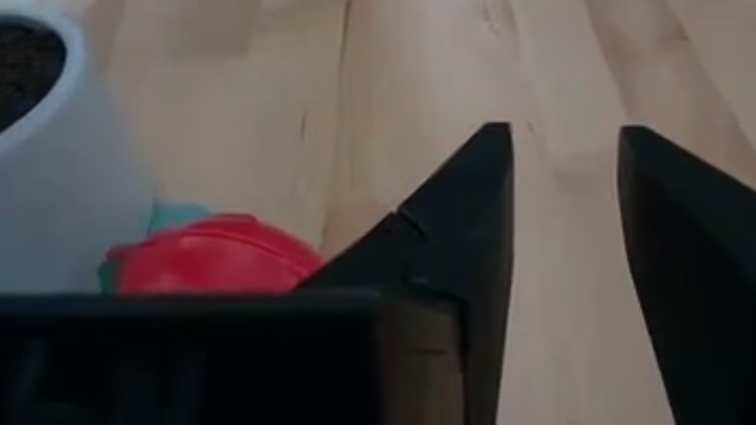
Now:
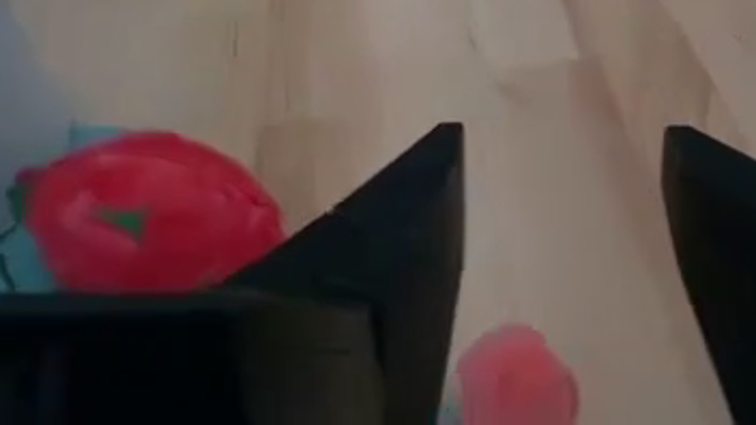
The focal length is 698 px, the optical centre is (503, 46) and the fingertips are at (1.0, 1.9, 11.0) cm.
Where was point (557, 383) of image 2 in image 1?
out of view
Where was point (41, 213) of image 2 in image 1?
[129, 287]
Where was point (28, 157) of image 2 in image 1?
[117, 234]
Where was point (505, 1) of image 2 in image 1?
[561, 86]
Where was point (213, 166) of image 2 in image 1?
[284, 247]
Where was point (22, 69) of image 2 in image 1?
[117, 149]
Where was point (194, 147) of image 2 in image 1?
[267, 229]
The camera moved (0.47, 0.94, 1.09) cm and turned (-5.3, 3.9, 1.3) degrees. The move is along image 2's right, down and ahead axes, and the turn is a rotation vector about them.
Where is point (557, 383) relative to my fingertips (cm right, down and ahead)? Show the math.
Match in image 1: out of view, so can't triangulate
Depth ≈ 17.6 cm
Right of the camera = (x − centre x) × depth ÷ focal length = (557 − 503) × 17.6 ÷ 698 = 1.4 cm
Down from the camera = (y − centre y) × depth ÷ focal length = (383 − 46) × 17.6 ÷ 698 = 8.5 cm
Offset = (right, down, depth) − fingertips = (1.4, 8.5, 17.6) − (1.0, 1.9, 11.0) = (0.4, 6.6, 6.6) cm
Would closing now pinch that exact spot? no
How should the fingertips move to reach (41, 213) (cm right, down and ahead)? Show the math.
Match in image 1: (129, 287)
Lens distortion: small
Without the rotation = (129, 287) rotated by (5.3, -3.9, -1.3) degrees = (82, 234)
Parallax in x = 82 − 41 = 41 px
Pixels from centre = 82 − 503 = -421 px
Depth = (focal length × move right − pixels from centre × move ahead) ÷ parallax = (698 × 0.47 − (-421) × 1.09) ÷ 41 = (328.06 − (-458.89)) ÷ 41 = 786.95 ÷ 41 = 19.2 cm
Right of the camera ≈ -12.9 cm
Down from the camera ≈ 4.7 cm
Offset = (right, down, depth) − fingertips = (-12.9, 4.7, 19.2) − (1.0, 1.9, 11.0) = (-13.9, 2.8, 8.2) cm
Would closing now pinch that exact spot? no
